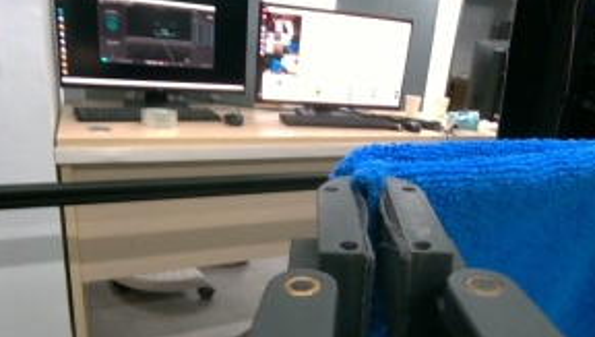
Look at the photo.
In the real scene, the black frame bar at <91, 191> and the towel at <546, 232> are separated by 0.9m, point to point.
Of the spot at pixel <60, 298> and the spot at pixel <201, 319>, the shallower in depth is the spot at pixel <60, 298>.
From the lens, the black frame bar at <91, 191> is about 0.9m away.
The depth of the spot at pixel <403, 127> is 1.7m.
